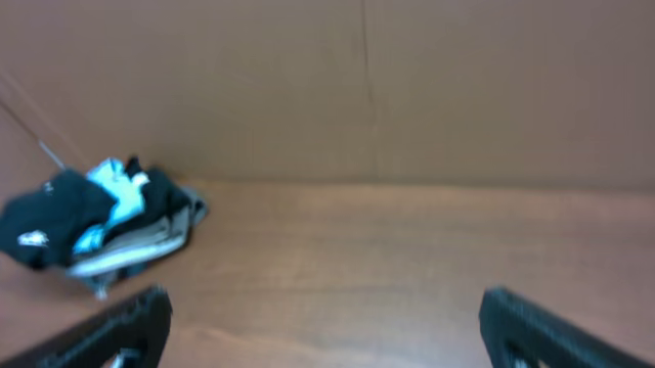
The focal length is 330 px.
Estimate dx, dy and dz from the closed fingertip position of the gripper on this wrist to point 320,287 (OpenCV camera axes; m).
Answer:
(-0.006, 0.146, 0.476)

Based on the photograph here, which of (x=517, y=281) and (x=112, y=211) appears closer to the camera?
(x=517, y=281)

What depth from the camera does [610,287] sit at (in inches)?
19.59

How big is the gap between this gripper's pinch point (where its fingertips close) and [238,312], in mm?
515

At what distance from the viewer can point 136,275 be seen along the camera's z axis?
649mm

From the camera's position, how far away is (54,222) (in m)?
0.58

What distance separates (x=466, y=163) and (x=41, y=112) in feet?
3.35

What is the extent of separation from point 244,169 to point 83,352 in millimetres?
760

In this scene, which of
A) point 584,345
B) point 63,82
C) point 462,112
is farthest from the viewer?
point 63,82

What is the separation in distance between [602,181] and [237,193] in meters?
0.77

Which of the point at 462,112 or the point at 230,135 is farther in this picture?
the point at 230,135

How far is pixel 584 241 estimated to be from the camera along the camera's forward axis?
568mm

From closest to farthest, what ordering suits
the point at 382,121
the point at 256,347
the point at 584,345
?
the point at 584,345
the point at 256,347
the point at 382,121

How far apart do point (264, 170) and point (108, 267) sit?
0.37 meters

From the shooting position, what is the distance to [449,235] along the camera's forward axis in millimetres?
622

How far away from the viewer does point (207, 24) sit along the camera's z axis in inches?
23.13

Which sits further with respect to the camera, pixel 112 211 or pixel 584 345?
pixel 112 211

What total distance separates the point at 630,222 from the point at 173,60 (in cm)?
90.3

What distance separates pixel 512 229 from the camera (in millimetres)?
612

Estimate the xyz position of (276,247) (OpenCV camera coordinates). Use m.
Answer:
(-0.095, 0.129, 0.659)

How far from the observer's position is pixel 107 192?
0.65 m

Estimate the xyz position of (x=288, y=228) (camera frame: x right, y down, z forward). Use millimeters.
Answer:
(-76, 96, 697)

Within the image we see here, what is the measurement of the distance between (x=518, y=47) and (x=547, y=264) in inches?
13.91

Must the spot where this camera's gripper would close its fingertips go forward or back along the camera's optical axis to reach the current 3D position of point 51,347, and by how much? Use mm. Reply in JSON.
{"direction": "back", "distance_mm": 35}

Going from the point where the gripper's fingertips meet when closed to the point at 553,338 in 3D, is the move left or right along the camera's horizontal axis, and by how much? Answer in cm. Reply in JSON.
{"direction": "right", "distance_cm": 4.6}

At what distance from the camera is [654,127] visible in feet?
1.79

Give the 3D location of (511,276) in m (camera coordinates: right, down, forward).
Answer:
(0.304, 0.153, 0.536)
